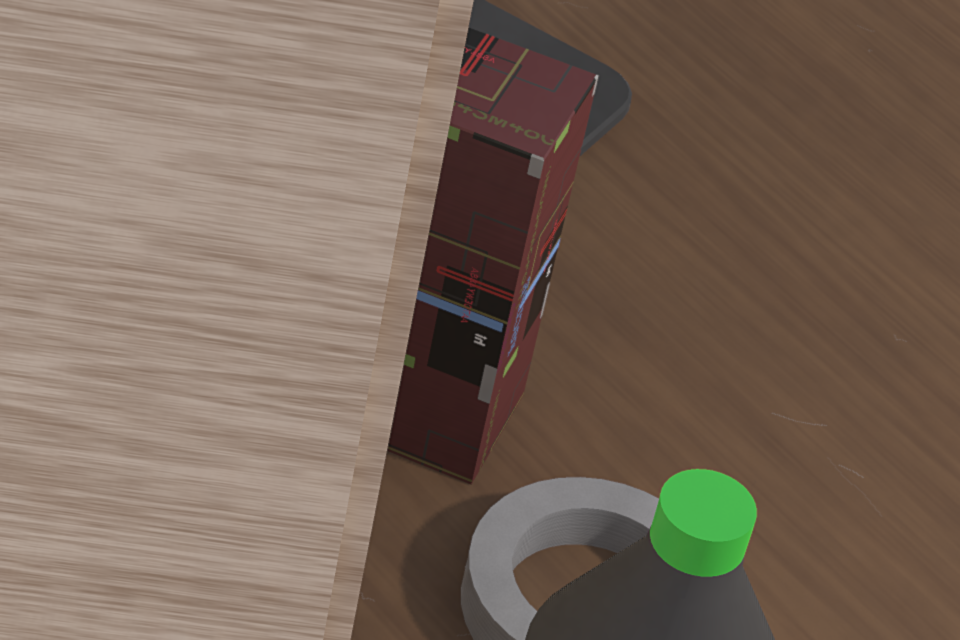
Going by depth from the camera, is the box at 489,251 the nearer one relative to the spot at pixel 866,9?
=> Yes
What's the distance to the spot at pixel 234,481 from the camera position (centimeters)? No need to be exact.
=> 76
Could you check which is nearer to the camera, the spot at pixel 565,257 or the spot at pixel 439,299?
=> spot at pixel 439,299
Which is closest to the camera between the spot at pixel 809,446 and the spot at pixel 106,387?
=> spot at pixel 106,387
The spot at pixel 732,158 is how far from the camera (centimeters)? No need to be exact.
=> 149
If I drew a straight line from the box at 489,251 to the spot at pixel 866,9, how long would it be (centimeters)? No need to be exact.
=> 49
